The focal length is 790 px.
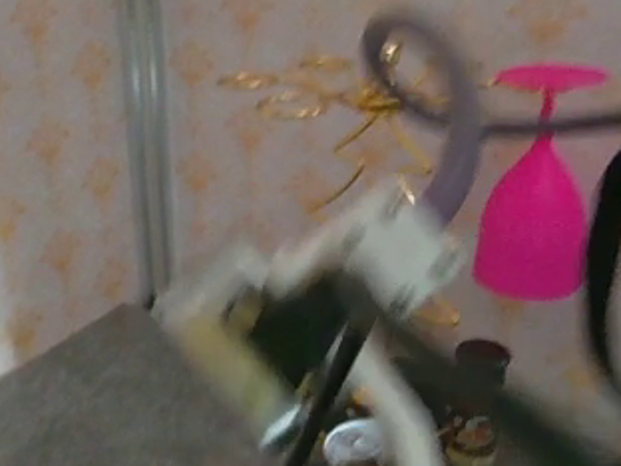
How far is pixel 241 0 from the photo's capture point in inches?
31.25

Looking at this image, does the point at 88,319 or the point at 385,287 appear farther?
the point at 88,319

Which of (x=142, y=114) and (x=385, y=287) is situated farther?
(x=142, y=114)

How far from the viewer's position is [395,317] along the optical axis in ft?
0.46

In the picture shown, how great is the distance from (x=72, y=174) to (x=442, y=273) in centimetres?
72.9

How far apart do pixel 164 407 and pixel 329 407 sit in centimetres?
60.6

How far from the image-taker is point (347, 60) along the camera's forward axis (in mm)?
763

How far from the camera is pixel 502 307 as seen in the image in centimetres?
77.0

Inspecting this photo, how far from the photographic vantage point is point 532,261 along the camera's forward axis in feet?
2.08

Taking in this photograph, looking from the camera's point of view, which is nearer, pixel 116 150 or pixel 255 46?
pixel 255 46

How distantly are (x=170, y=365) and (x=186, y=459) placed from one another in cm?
15.5

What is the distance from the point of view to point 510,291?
25.47 inches

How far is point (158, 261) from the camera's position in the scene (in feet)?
3.08

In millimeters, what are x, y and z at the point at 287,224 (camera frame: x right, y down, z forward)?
(-27, -9, 857)

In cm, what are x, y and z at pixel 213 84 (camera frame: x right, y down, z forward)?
(-10.4, -15.8, 84.1)

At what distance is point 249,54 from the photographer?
2.653ft

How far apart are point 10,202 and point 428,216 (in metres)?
0.68
